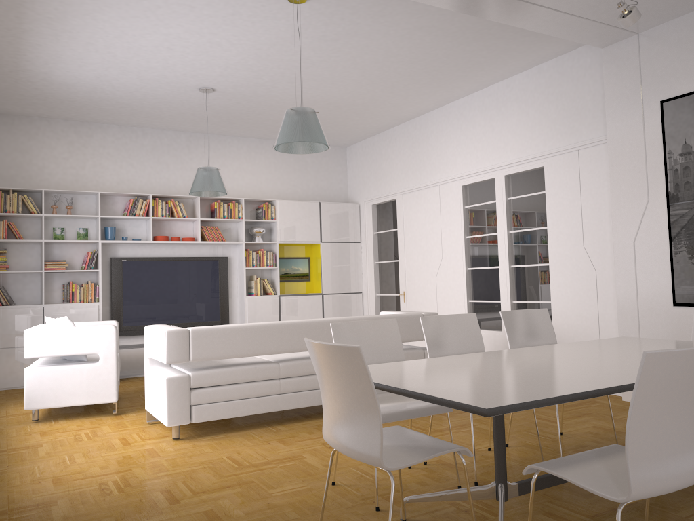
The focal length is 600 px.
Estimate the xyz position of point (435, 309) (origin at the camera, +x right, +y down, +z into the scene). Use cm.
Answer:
(121, 85, 823)

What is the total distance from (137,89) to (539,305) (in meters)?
5.24

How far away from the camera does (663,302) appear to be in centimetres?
521

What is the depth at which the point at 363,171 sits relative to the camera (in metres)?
9.88

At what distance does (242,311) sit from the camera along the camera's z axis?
8943mm

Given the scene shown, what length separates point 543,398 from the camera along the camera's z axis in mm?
2167

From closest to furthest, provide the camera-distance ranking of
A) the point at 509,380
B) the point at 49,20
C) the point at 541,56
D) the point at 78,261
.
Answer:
1. the point at 509,380
2. the point at 49,20
3. the point at 541,56
4. the point at 78,261

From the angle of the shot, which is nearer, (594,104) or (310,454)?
(310,454)

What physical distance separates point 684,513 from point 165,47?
5.53 metres

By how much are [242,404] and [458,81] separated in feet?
14.8

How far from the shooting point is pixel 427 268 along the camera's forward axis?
27.5ft

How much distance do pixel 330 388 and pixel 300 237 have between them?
6.95 metres

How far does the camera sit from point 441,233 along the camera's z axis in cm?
812

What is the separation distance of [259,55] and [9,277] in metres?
4.41

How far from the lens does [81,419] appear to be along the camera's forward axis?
5474mm

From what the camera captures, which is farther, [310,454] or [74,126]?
[74,126]

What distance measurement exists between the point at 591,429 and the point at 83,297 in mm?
6267

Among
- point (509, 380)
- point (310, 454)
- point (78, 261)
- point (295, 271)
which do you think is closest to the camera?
point (509, 380)

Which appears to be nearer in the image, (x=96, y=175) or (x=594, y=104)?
(x=594, y=104)

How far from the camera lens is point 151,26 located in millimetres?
5353

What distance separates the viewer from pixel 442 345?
393cm

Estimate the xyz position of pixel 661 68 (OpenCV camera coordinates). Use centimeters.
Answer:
(274, -156, 523)

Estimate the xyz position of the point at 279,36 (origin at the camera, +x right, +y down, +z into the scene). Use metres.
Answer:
(-0.63, -1.99, 5.66)
